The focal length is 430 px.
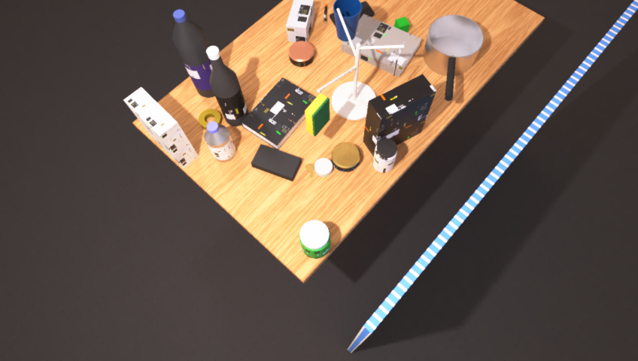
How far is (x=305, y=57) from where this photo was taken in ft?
4.573

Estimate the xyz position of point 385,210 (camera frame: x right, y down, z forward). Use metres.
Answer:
(0.302, 0.138, 1.966)

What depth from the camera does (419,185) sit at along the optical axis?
201.1 cm

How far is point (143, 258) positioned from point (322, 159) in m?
1.096

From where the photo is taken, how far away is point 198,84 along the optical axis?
4.348 feet

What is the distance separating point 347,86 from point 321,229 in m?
0.512

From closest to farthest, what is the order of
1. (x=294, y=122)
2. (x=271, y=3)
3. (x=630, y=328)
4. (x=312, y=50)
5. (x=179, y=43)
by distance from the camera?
1. (x=179, y=43)
2. (x=294, y=122)
3. (x=312, y=50)
4. (x=630, y=328)
5. (x=271, y=3)

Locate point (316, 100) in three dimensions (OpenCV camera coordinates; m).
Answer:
(-0.007, -0.201, 1.085)

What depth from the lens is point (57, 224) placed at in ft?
6.512

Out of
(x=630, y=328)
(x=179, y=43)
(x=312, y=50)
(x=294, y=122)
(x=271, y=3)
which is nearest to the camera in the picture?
(x=179, y=43)

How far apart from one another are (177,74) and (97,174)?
0.656 metres

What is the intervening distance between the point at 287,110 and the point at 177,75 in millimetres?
1234

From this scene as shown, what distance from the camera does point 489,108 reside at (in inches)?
85.34

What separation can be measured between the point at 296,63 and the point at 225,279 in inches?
38.64

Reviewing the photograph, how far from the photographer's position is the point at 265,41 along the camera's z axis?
1.470 m

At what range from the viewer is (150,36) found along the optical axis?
7.940ft

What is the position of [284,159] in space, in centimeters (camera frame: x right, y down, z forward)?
(-9.9, -6.0, 125.7)

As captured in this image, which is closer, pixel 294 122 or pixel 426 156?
pixel 294 122

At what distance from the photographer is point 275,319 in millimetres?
1789

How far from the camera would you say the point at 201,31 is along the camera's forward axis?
1.180 metres

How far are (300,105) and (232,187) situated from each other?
32.6cm

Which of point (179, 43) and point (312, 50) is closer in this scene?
point (179, 43)

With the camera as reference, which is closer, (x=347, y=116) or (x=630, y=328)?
(x=347, y=116)
